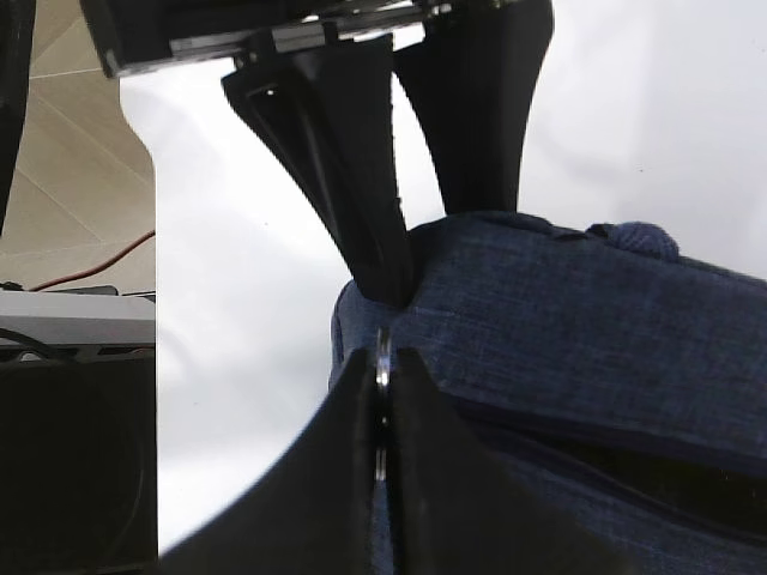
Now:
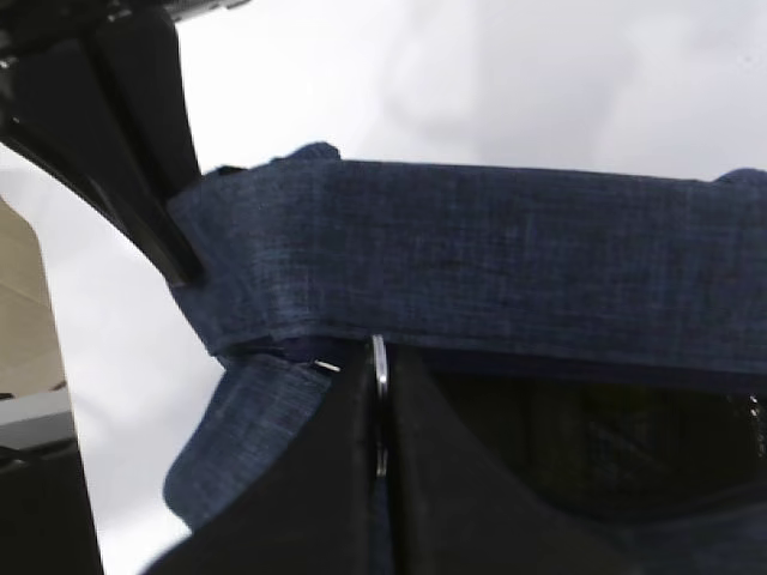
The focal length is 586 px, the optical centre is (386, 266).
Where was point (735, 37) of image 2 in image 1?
out of view
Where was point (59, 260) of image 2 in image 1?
[171, 194]
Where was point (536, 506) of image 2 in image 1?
on the gripper
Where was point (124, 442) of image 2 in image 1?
[202, 387]
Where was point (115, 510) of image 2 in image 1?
[181, 450]
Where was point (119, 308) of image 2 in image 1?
[222, 257]
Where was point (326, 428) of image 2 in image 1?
on the gripper
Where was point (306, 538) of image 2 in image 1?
on the gripper
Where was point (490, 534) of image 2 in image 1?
on the gripper
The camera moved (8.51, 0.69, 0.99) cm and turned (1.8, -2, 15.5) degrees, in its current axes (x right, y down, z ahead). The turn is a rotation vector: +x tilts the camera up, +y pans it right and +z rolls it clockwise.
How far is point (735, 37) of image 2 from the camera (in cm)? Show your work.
Match in image 1: out of view, so can't triangulate
Depth ≈ 38.0 cm
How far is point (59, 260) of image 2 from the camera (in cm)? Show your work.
Match in image 1: (171, 194)
Lens distortion: small
With the camera's turn undone = (171, 194) rotated by (-1.8, 2, -15.5) degrees = (185, 270)
Parallax in x = 185 - 59 = 126 px
Pixels from centre = 185 - 386 = -201 px
Depth = (focal length × move right - pixels from centre × move ahead) / parallax = (586 × 8.51 - (-201) × 0.99) / 126 = (4986.86 - (-198.99)) / 126 = 5185.85 / 126 = 41.2 cm
